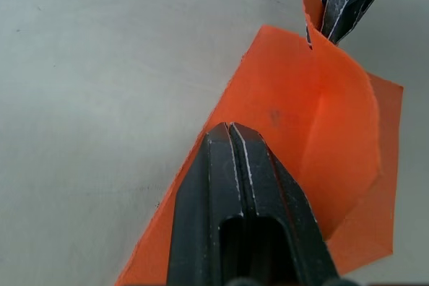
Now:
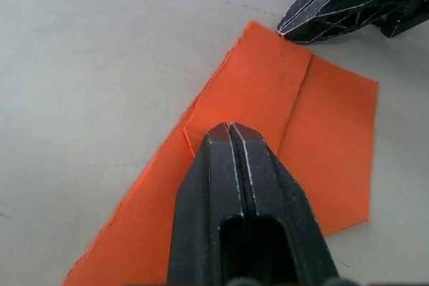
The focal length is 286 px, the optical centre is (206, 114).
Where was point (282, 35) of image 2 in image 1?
moved
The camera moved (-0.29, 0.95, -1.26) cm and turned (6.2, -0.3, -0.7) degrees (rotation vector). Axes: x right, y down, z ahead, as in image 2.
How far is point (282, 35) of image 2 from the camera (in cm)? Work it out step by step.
Match in image 1: it moved, so can't triangulate
Depth by eye ≈ 15.0 cm
